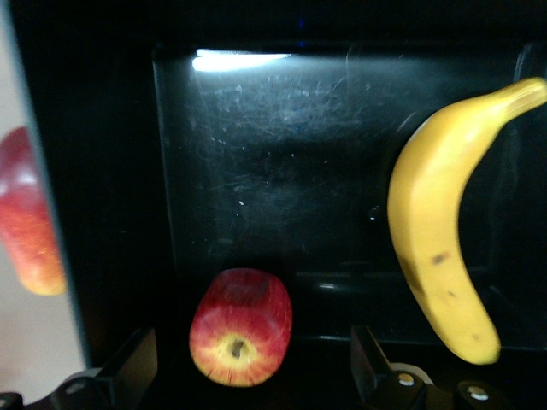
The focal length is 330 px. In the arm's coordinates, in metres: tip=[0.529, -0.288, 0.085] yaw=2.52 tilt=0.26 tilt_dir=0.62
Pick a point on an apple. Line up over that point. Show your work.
Apple: pixel (241, 326)
Going straight down, the gripper lands at: (272, 253)
Gap right in the image ≈ -0.012 m
Gap up in the image ≈ -0.017 m
Image right, in the arm's axes = (cos(yaw), sin(yaw)) = (cos(2.52), sin(2.52)) = (-0.813, 0.582)
Image up, in the arm's axes = (-sin(yaw), cos(yaw)) = (-0.582, -0.813)
Move = gap right × image right + gap up × image up = -0.012 × (-0.813, 0.582) + (-0.017) × (-0.582, -0.813) = (0.020, 0.007) m
New position = tip + move = (0.529, -0.288) + (0.020, 0.007) = (0.549, -0.281) m
Length of the move = √(0.020² + 0.007²) = 0.021 m
Lined up to begin with (within 0.02 m)? 0.021 ≥ 0.02, so no
